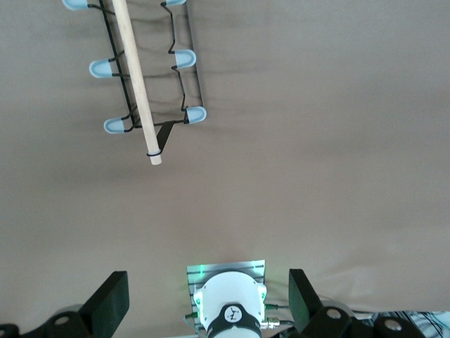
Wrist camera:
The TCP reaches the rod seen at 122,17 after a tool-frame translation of 0.10 m to the left, 0.21 m up and 0.14 m forward.
